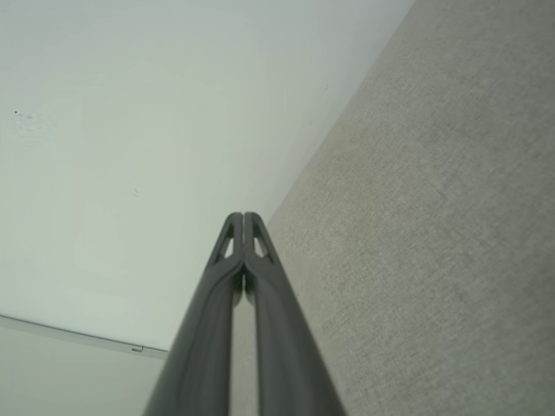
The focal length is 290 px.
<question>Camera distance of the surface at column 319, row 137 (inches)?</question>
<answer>I'd say 23.7 in.</answer>
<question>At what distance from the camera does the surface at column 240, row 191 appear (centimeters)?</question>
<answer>The depth is 65.0 cm.</answer>
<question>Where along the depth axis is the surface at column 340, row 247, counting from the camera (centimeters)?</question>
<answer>It's roughly 26.7 cm from the lens.</answer>
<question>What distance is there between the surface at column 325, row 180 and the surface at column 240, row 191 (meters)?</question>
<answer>About 0.333 m, straight-line.</answer>
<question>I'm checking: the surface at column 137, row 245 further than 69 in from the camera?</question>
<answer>no</answer>
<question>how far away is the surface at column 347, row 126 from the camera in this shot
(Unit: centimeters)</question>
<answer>Roughly 35.3 cm from the viewpoint.</answer>
